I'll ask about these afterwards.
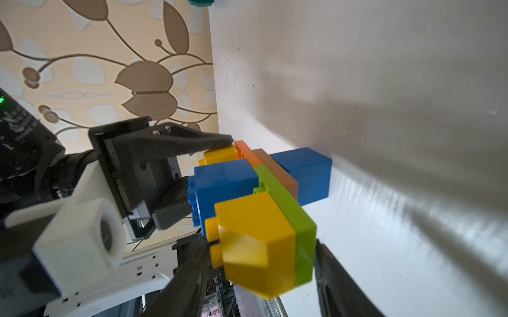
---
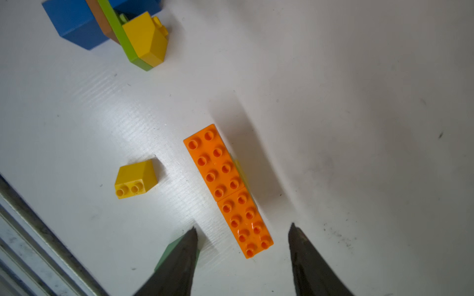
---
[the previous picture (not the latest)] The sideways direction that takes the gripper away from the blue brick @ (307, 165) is left.
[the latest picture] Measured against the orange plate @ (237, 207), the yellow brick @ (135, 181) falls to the left in the image.
